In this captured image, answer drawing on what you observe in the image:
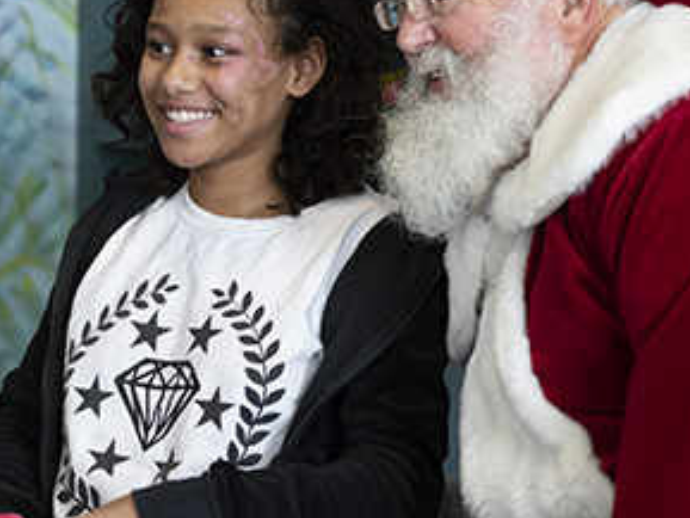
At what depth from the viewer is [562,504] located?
1.55 m

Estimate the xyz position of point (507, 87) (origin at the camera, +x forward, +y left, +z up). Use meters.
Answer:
(1.66, -0.17, 0.18)

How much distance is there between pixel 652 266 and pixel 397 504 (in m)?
0.51

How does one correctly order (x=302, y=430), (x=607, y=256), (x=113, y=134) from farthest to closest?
(x=113, y=134), (x=302, y=430), (x=607, y=256)

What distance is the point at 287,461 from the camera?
1861 millimetres

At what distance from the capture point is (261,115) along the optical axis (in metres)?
2.04

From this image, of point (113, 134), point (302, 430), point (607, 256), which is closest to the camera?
point (607, 256)

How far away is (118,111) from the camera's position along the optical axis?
7.38 feet

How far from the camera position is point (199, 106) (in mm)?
2011

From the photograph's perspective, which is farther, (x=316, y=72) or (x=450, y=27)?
(x=316, y=72)

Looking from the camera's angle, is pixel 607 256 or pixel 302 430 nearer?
pixel 607 256

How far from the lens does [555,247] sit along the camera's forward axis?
5.11 ft

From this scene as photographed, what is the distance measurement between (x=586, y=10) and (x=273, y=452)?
0.63 m

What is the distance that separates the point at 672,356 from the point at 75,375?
2.86ft

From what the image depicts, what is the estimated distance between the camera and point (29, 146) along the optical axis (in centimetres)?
336

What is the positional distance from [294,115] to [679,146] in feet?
2.53

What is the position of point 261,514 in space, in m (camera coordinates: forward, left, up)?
(1.73, 0.09, -0.27)

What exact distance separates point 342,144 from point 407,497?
495mm

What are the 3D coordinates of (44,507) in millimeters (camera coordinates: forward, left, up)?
(2058, 378, -312)

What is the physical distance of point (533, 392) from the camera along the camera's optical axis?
61.3 inches

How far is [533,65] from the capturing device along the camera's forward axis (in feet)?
5.44

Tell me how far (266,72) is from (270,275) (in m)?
0.27
